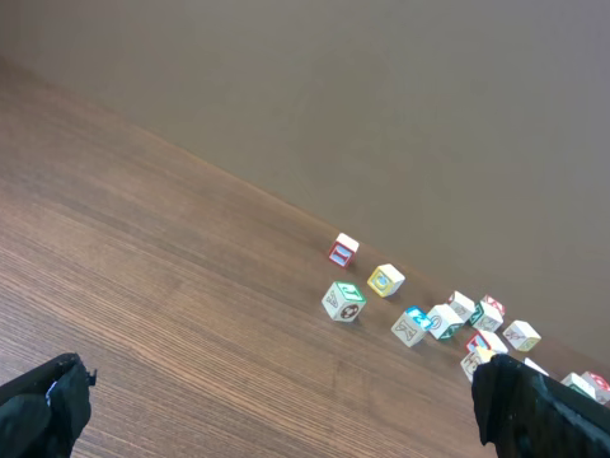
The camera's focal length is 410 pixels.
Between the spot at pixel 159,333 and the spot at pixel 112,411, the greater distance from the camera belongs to the spot at pixel 159,333.
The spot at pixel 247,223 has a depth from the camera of 20.6 inches.
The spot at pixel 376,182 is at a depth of 23.9 inches.
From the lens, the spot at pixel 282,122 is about 23.1 inches away.
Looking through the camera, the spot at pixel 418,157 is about 23.0 inches away.
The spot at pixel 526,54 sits 20.2 inches from the camera.
